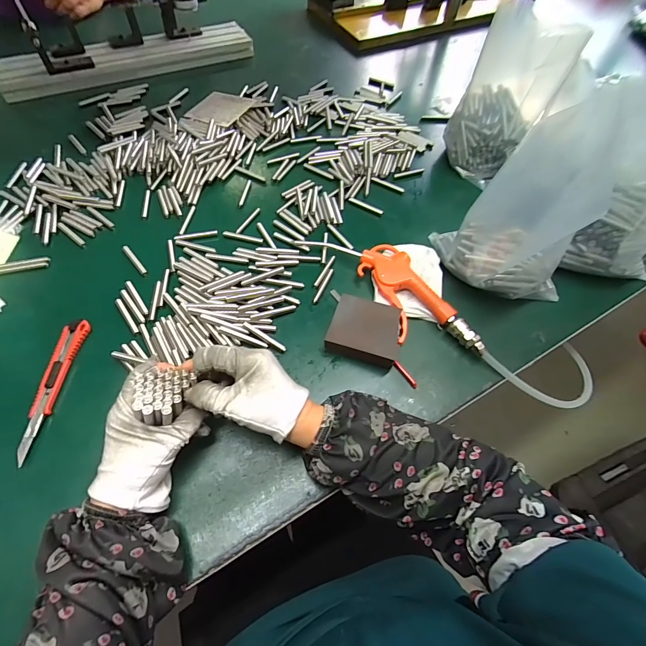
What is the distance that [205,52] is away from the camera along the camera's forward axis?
738 mm

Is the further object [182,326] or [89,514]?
[182,326]

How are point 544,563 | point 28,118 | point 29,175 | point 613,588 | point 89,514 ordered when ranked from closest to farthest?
point 613,588
point 544,563
point 89,514
point 29,175
point 28,118

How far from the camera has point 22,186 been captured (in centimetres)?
51.2

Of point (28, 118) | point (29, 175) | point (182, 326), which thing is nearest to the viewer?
point (182, 326)

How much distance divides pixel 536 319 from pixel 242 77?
72.7cm

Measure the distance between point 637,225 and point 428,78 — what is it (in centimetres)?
84.2

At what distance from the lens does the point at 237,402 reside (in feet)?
0.954

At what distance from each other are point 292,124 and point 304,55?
31.9 centimetres

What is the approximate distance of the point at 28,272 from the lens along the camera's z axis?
443mm

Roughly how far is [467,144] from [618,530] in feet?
3.841

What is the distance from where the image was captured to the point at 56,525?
0.264m

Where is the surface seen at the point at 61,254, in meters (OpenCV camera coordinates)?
(-0.350, -0.092, 0.461)

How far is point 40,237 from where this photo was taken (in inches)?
18.52

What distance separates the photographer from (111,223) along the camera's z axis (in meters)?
0.490

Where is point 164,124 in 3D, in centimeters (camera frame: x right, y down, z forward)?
(-28.0, -35.0, 60.6)

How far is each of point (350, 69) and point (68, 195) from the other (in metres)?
0.648

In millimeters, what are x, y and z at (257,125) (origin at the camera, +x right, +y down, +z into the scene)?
(-120, -362, 628)

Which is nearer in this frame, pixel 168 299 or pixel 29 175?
pixel 168 299

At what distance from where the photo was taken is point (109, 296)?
42.4 centimetres

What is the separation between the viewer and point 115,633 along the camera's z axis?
0.242 metres

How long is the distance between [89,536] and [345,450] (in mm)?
200

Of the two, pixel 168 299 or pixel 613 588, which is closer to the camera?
pixel 613 588
